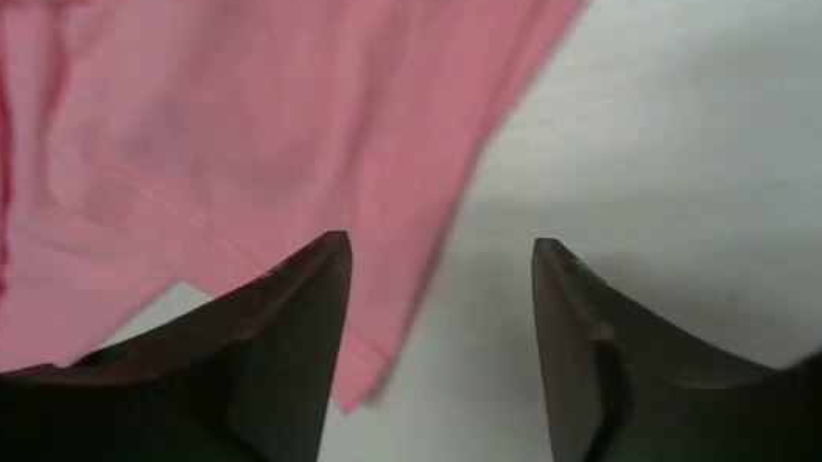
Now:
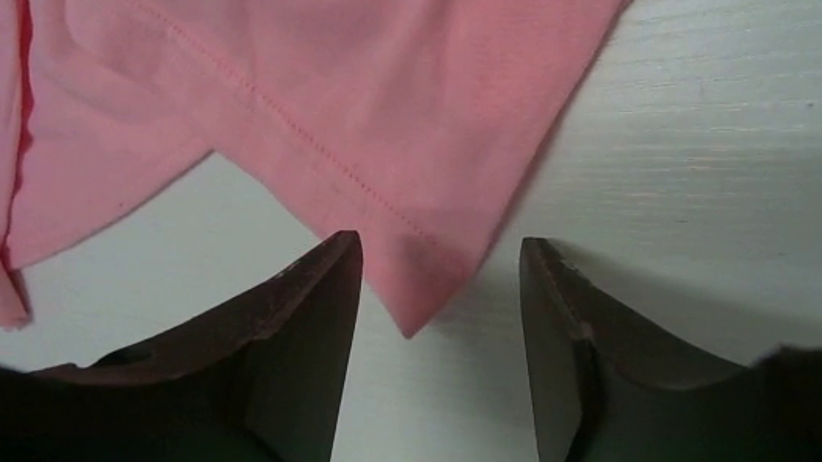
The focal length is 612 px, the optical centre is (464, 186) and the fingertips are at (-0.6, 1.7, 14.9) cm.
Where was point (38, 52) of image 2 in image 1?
[18, 213]
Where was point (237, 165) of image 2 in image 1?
[197, 289]
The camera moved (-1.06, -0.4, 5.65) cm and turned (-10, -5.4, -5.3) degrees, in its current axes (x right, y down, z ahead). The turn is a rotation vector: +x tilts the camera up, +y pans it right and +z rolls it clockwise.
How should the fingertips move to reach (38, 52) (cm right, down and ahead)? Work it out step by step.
In image 1: (18, 213)
Lens distortion: small
With the camera's turn undone = (18, 213) rotated by (10, 5.4, 5.3) degrees = (100, 70)
Shift in x = 100 − 38 = 62 px
Pixels from centre = 100 − 464 = -364 px
Depth = (focal length × move right − pixels from centre × move ahead) / shift = (612 × (-1.06) − (-364) × 5.65) / 62 = (-648.72 − (-2056.6)) / 62 = 1407.88 / 62 = 22.7 cm
Right of the camera ≈ -16.1 cm
Down from the camera ≈ -5.1 cm
From the fingertips = (right, down, depth) − fingertips = (-16.1, -5.1, 22.7) − (-0.6, 1.7, 14.9) = (-15.5, -6.8, 7.8) cm
Between the fingers? no
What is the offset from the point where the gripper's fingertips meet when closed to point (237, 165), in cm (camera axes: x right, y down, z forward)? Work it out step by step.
In image 1: (197, 289)
Lens distortion: small
With the camera's turn undone = (197, 289) rotated by (10, 5.4, 5.3) degrees = (262, 158)
Shift in x = 262 − 237 = 25 px
Pixels from centre = 262 − 464 = -202 px
Depth = (focal length × move right − pixels from centre × move ahead) / shift = (612 × (-1.06) − (-202) × 5.65) / 25 = (-648.72 − (-1141.3)) / 25 = 492.58 / 25 = 19.7 cm
Right of the camera = (x − centre x) × depth / focal length = (237 − 464) × 19.7 / 612 = -7.3 cm
Down from the camera = (y − centre y) × depth / focal length = (165 − 186) × 19.7 / 612 = -0.7 cm
From the fingertips = (right, down, depth) − fingertips = (-7.3, -0.7, 19.7) − (-0.6, 1.7, 14.9) = (-6.7, -2.4, 4.8) cm
Between the fingers? no
